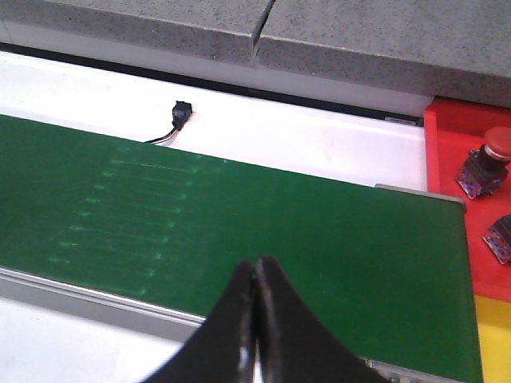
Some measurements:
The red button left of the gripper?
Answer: no
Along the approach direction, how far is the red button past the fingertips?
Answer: approx. 0.277 m
